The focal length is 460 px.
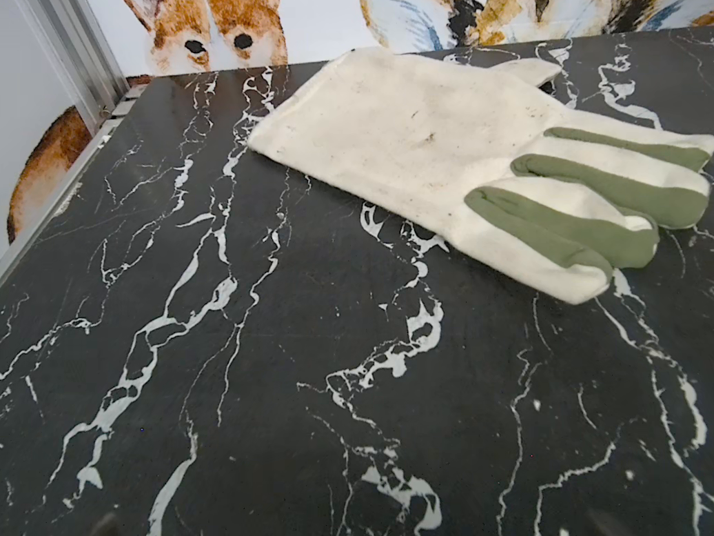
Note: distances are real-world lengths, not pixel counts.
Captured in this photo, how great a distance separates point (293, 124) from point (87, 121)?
0.798 feet

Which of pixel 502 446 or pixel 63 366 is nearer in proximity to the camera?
pixel 502 446

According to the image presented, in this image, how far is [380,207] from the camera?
26.4 cm

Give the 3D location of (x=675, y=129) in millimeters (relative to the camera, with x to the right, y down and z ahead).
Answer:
(191, -78, 278)

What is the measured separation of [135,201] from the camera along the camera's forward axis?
1.009 feet

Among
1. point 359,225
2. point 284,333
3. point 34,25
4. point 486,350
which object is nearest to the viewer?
point 486,350

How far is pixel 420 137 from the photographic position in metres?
0.300

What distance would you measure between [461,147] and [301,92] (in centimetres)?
12.5

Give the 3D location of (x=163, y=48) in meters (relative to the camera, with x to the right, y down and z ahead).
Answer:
(-0.178, -0.189, 0.433)

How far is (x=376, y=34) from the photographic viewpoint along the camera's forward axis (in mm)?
410

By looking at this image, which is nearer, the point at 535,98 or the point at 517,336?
the point at 517,336

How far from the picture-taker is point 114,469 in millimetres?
188

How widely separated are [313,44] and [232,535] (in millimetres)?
375

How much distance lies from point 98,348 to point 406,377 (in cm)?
15.4

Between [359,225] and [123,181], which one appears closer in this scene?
[359,225]

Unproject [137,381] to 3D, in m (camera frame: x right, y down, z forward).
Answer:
(-0.102, 0.050, 0.214)

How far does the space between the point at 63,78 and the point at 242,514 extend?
1.341ft

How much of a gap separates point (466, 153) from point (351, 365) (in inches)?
5.78

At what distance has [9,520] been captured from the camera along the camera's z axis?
180mm

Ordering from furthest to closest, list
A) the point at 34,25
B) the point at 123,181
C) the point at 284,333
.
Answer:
the point at 34,25 → the point at 123,181 → the point at 284,333

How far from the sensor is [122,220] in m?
0.296

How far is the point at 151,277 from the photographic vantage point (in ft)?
0.848

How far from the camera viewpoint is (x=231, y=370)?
0.211m
